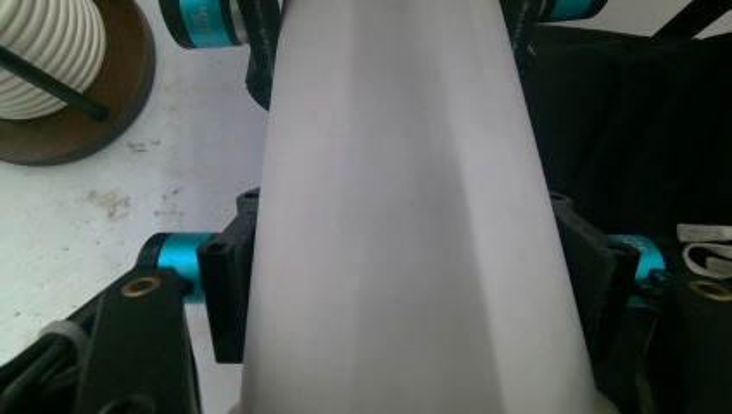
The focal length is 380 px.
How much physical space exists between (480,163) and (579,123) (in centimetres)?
31.9

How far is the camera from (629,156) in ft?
1.042

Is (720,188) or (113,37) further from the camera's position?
(720,188)

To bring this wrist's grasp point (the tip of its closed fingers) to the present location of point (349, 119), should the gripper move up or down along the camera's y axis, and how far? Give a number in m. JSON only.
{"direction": "up", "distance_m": 0.022}

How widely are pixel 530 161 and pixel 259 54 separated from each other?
0.193 feet

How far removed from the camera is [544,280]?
2.54 inches

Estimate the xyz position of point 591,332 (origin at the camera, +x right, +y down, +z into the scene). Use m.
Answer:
(0.044, 0.024, 0.073)

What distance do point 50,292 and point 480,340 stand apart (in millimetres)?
210

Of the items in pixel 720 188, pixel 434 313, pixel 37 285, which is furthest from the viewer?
pixel 720 188

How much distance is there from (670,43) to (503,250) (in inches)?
16.52

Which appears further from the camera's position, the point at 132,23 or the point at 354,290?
the point at 132,23

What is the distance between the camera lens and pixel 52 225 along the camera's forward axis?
18.3 cm

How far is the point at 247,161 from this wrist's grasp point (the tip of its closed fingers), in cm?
11.0

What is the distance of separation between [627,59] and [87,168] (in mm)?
420

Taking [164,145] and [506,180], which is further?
[164,145]

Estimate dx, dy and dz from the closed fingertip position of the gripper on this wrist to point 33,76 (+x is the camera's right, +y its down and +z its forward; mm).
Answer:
(-132, -56, 24)

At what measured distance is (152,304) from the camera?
0.065m

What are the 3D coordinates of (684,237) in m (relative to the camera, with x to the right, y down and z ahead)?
(0.259, 0.024, 0.302)

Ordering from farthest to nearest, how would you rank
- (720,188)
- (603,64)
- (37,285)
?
(603,64) > (720,188) > (37,285)

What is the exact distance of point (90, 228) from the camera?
7.24 inches

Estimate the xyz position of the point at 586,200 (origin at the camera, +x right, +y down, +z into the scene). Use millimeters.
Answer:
(195, -6, 331)

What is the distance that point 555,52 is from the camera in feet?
1.109

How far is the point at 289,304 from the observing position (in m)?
0.061

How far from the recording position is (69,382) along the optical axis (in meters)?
0.060

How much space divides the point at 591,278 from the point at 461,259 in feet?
0.105

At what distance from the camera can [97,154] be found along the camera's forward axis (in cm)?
18.8

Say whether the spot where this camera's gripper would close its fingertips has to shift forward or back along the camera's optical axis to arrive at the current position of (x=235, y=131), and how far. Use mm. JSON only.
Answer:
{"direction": "forward", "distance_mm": 80}
